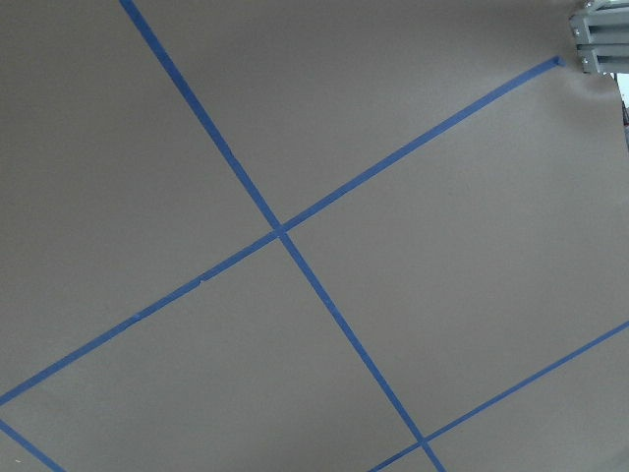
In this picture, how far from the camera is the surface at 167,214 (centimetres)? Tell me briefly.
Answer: In camera coordinates, the surface at 167,214 has a depth of 47.6 centimetres.
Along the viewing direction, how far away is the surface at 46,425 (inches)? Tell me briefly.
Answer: Along the camera's viewing axis, the surface at 46,425 is 21.4 inches out.
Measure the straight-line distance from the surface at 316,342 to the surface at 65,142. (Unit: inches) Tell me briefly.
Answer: The Euclidean distance from the surface at 316,342 to the surface at 65,142 measures 13.9 inches.
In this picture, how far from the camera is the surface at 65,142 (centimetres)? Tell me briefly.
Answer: The surface at 65,142 lies at roughly 43.4 centimetres from the camera.
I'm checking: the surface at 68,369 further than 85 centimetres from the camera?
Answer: No.
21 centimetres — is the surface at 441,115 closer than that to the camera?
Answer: No.
